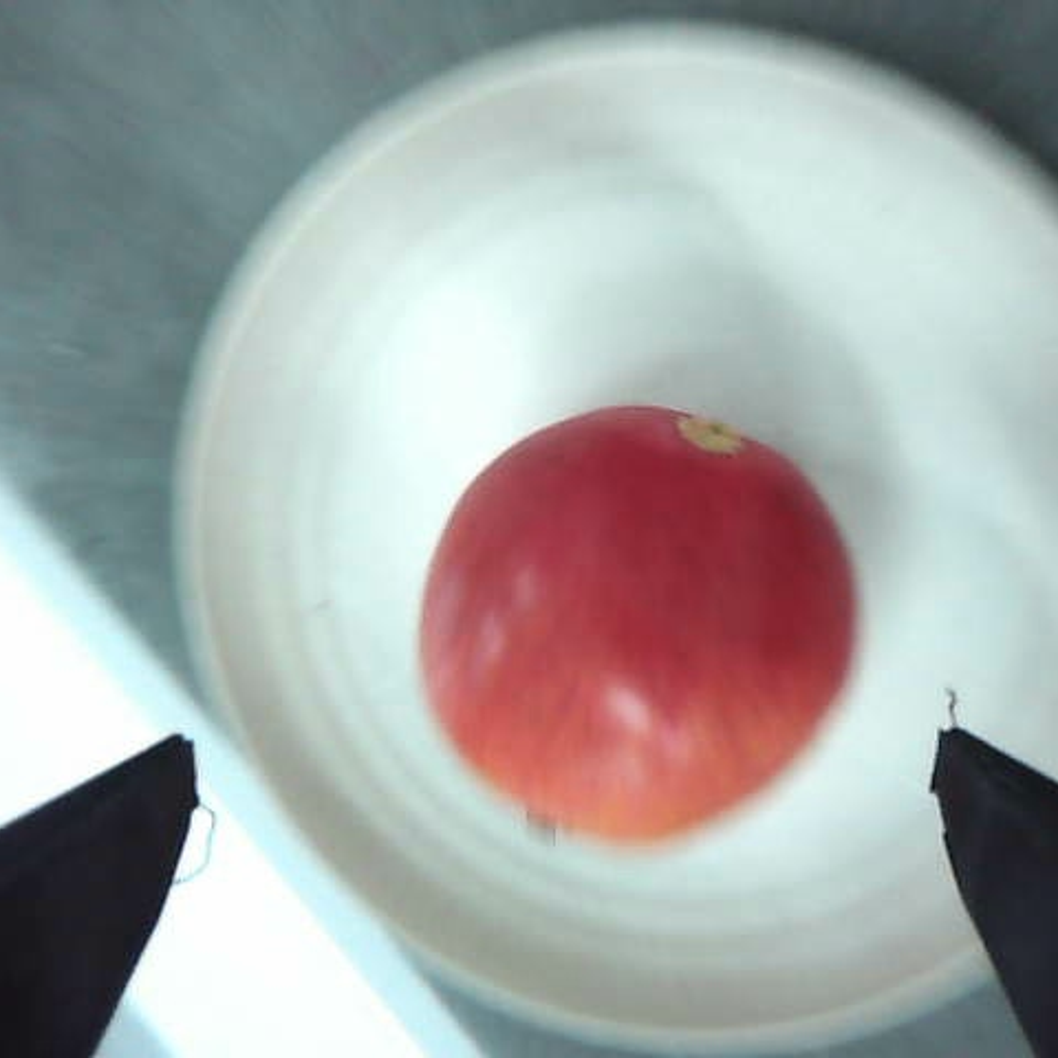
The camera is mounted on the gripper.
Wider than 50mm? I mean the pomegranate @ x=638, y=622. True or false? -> true
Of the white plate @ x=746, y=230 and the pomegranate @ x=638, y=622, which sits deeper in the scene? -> My answer is the white plate.
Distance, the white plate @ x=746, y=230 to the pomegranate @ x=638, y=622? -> I get 8.4cm.
